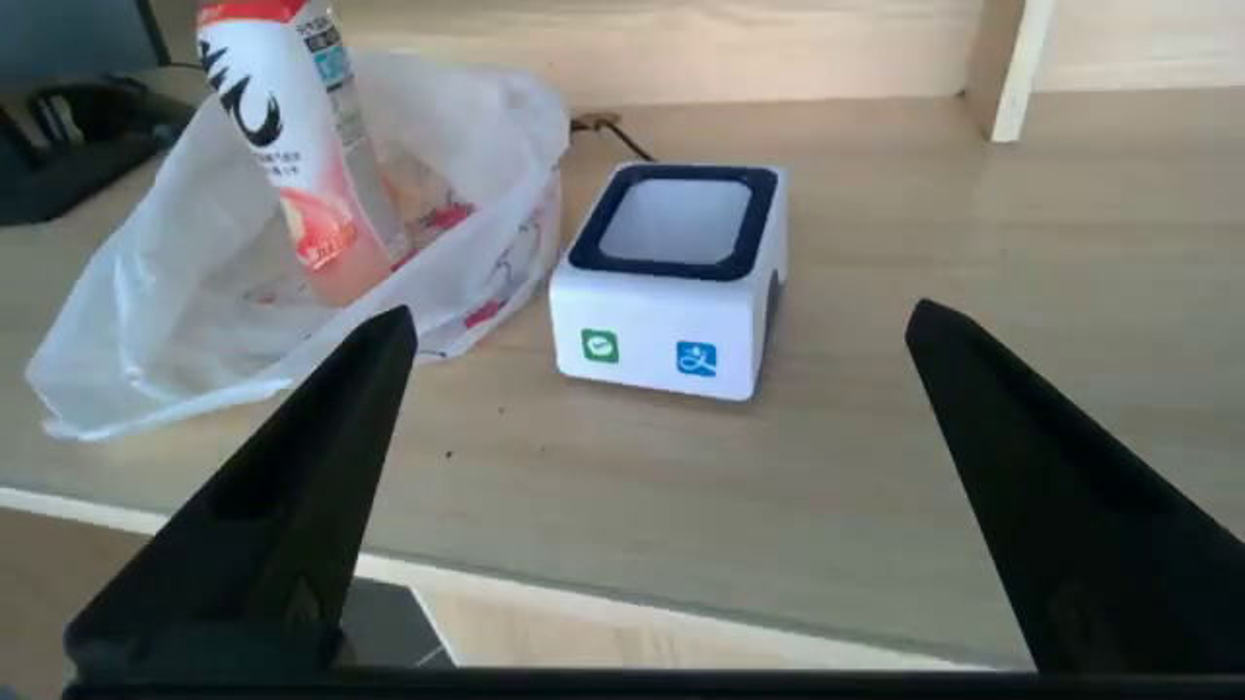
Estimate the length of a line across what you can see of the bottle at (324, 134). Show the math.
Physical size ≈ 5.6 cm
Opposite edges: (259, 159), (362, 120)
Size in pixels = sqrt((362 - 259)^2 + (159 - 120)^2) = 110 px
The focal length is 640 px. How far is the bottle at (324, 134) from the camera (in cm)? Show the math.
Distance from the camera = focal length * physical size / size in pixels = 640 * 5.6 / 110 = 32.6 cm
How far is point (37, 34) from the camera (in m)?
0.551
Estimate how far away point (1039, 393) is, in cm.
9.4
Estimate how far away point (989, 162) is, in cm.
44.7
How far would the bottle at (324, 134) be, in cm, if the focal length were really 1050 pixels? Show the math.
Distance from the camera = focal length * physical size / size in pixels = 1050 * 5.6 / 110 = 53.5 cm
